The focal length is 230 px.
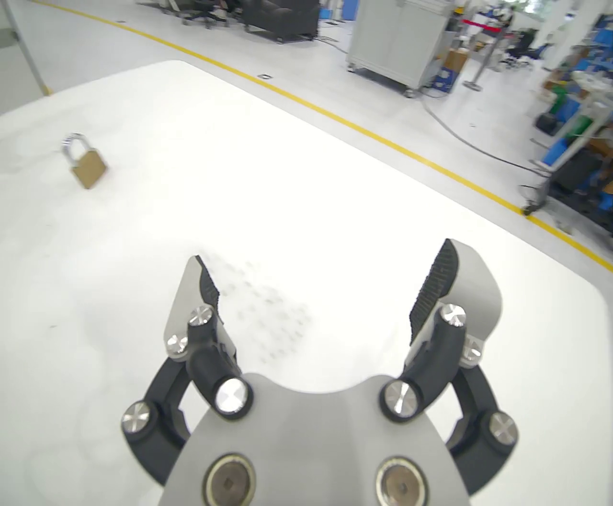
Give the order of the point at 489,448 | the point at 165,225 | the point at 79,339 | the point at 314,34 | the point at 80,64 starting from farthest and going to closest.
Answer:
the point at 314,34, the point at 80,64, the point at 165,225, the point at 79,339, the point at 489,448

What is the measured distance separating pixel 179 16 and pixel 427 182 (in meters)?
4.423

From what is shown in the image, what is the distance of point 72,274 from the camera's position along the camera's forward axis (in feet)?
0.702

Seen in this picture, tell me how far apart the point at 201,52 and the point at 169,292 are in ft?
10.884

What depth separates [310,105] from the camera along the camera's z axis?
2.043 m

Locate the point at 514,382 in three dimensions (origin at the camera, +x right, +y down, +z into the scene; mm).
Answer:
(205, 145, 212)

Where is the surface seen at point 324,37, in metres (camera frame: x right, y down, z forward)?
(0.256, -3.322, 3.682)

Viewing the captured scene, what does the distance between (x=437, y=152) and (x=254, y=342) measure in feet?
7.097

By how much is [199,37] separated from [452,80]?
131.27 inches

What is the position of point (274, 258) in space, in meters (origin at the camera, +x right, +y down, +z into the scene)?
(-0.038, 0.021, 0.257)

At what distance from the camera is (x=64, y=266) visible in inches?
8.55

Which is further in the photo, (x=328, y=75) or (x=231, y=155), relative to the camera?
(x=328, y=75)

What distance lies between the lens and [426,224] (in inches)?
12.87

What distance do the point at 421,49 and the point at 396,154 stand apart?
5.034ft

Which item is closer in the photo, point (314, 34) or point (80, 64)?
point (80, 64)

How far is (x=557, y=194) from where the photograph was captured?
148.9 cm

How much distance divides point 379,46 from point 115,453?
3.439 meters

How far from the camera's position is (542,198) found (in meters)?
1.444

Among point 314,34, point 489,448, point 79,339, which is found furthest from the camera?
point 314,34

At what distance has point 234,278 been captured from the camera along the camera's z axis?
9.25 inches

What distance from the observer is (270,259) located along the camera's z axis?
0.254m

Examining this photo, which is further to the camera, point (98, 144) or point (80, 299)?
point (98, 144)

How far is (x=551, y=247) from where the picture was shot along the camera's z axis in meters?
1.372
